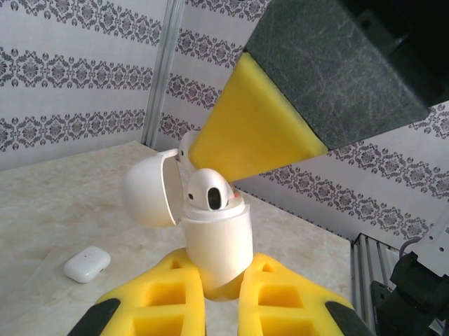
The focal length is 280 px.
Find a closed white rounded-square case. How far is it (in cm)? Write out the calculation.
Pixel: (88, 263)
Edges: (77, 254), (97, 275)
Span in pixels = sqrt((97 - 77)^2 + (275 - 254)^2) = 29 px
Actual span: about 4.2 cm
Depth = focal length * actual span / span in pixels = 280 * 4.2 / 29 = 40.6 cm
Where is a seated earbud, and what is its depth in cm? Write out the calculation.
Pixel: (211, 192)
Edges: (187, 189), (231, 189)
Span in pixels = 231 - 187 = 44 px
Actual span: about 1.3 cm
Depth = focal length * actual span / span in pixels = 280 * 1.3 / 44 = 8.3 cm
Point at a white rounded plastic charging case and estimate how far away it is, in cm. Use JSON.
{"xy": [218, 239], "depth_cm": 7.5}
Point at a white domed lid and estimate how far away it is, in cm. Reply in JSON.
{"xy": [149, 191], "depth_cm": 7.4}
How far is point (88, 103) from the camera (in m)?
0.70
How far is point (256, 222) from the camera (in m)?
0.66
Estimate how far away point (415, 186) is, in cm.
67.8
